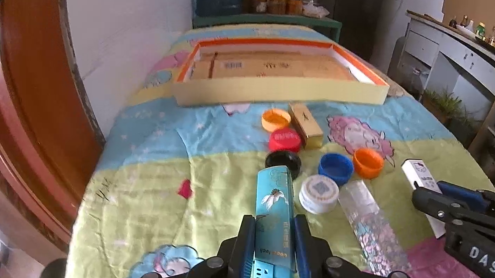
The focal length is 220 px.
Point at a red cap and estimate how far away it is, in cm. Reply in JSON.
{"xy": [282, 140], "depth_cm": 19.7}
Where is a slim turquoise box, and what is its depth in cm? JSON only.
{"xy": [274, 251], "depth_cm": 10.3}
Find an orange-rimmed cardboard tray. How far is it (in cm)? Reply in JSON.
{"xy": [241, 70], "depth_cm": 31.8}
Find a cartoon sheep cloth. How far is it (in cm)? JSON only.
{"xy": [350, 133], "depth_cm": 23.2}
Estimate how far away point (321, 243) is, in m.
0.09
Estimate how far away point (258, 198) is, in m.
0.13
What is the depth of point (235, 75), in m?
0.31
